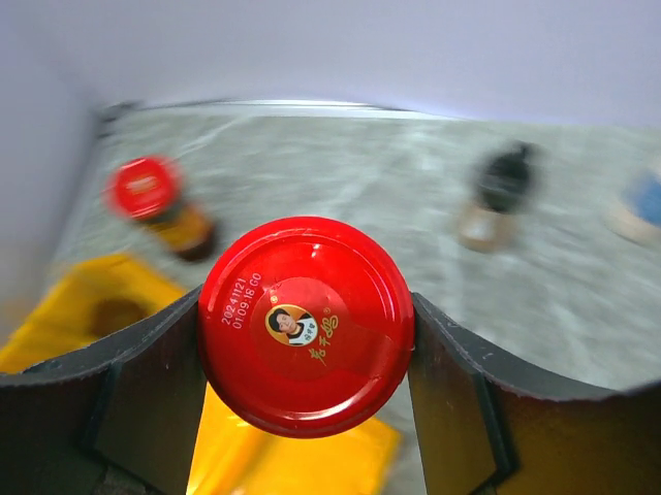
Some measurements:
Question: From this vantage point, how far off is the point at <398, 366>?
a. 0.117 m
b. 0.055 m
Answer: a

Question: Camera distance of the point at <100, 74>?
a. 0.559 m
b. 0.222 m
c. 0.352 m
Answer: a

Question: Estimate depth: the point at <161, 286>.
a. 0.667 m
b. 0.289 m
c. 0.439 m
Answer: c

